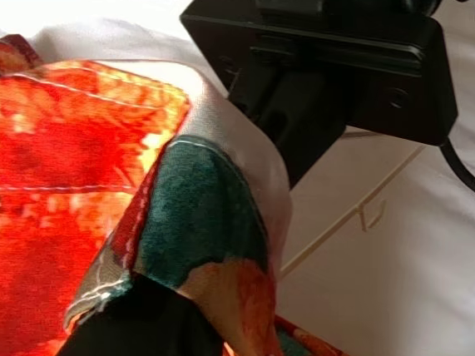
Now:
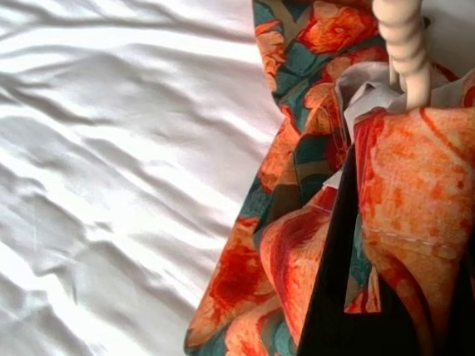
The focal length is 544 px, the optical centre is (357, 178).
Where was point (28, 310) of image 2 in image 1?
out of view
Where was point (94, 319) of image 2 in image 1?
out of view
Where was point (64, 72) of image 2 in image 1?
out of view
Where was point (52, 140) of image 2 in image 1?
out of view
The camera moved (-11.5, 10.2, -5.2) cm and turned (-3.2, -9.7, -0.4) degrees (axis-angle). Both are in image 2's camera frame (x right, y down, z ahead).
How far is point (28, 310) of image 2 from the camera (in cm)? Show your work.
In image 1: out of view, so can't triangulate
Depth by eye: about 38.8 cm
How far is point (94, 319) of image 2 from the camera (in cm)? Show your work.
In image 1: out of view, so can't triangulate
Depth by eye: about 38.2 cm
